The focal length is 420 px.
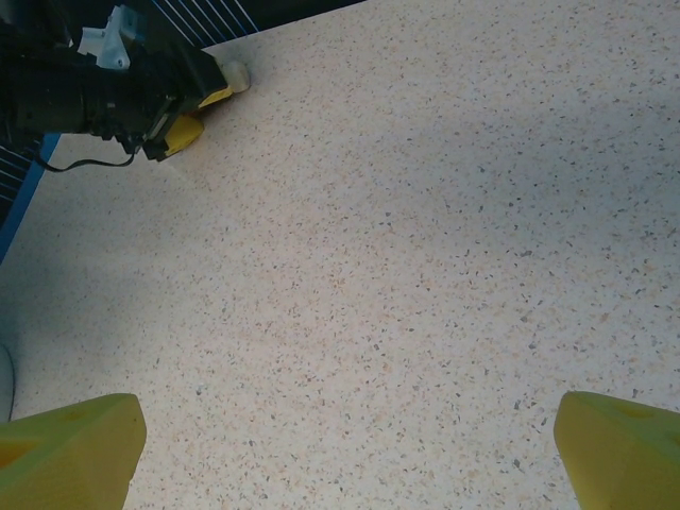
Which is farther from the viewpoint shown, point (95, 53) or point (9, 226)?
point (9, 226)

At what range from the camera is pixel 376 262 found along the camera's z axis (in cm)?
32.3

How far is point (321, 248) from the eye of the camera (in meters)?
0.352

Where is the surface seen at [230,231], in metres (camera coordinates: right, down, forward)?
(-0.110, -0.028, 0.409)

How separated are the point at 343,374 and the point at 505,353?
0.370ft

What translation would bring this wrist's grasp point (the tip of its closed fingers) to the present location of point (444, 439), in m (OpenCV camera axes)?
(0.063, 0.078, 0.165)

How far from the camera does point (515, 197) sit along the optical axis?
291 millimetres

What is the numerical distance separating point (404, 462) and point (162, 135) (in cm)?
36.2

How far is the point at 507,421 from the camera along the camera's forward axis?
246 mm

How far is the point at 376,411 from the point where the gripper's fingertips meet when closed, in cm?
20.3

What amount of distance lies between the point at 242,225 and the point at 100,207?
25.6cm

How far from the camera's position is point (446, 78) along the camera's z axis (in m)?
0.356

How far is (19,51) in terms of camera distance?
0.304 m

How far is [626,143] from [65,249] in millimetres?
614

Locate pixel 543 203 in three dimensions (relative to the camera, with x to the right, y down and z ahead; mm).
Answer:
(137, -38, 281)

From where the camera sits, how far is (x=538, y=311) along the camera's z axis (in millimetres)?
259

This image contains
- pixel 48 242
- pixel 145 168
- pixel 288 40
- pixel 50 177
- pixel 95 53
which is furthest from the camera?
pixel 50 177

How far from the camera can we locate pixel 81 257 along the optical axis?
1.690 feet

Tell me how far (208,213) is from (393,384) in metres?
0.265

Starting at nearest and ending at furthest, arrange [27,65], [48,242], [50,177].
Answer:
[27,65]
[48,242]
[50,177]

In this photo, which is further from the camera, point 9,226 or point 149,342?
point 9,226

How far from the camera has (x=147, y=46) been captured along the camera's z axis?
1.229 ft

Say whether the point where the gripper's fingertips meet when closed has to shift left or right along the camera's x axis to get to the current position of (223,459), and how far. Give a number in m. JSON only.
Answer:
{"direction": "left", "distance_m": 0.094}

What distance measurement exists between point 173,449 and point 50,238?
38.8 cm

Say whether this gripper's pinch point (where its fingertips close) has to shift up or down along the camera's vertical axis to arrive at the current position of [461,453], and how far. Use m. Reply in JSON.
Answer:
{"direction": "down", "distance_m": 0.083}

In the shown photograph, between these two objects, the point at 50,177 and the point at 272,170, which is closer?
the point at 272,170

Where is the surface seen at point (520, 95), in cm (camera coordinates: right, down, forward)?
(13.7, -12.6, 31.8)
